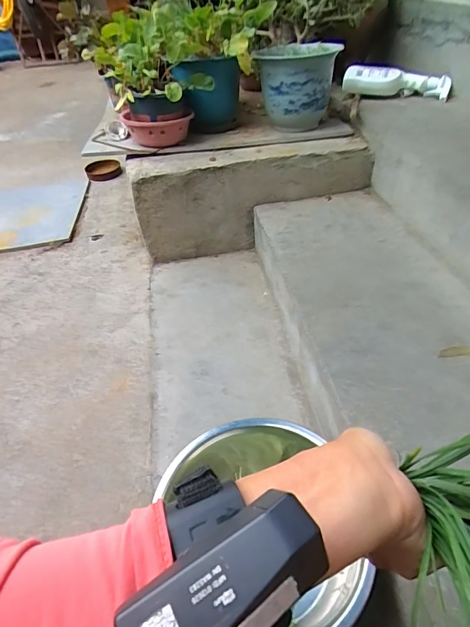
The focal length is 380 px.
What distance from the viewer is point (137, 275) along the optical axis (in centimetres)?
107.4

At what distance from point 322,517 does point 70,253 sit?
1170 mm

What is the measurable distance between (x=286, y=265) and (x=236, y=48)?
0.526 meters

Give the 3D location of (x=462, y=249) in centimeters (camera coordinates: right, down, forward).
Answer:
(42.2, -11.8, 71.5)

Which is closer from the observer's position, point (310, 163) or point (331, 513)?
point (331, 513)

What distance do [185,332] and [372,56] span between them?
4.084 feet

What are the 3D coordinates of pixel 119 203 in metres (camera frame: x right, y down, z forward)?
(-0.420, -0.398, 1.396)

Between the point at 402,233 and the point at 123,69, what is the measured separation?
0.751m

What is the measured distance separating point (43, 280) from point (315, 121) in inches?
33.88

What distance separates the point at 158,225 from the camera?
99.2cm

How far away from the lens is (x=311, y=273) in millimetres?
772

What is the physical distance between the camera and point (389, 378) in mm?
580

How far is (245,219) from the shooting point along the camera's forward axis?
103.8cm

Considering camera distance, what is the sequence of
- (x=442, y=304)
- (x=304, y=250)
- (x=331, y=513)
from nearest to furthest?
(x=331, y=513)
(x=442, y=304)
(x=304, y=250)

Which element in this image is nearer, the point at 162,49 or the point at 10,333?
the point at 10,333

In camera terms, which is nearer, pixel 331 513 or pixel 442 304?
pixel 331 513

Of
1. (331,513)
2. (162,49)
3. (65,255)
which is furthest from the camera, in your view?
(65,255)

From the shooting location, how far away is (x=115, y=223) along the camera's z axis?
128.2cm

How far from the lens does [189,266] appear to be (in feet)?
3.537

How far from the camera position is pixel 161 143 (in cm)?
95.1

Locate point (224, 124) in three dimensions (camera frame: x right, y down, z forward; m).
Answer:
(-0.028, -0.524, 1.068)

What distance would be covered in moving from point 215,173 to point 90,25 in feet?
1.761

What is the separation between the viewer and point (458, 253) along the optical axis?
731mm
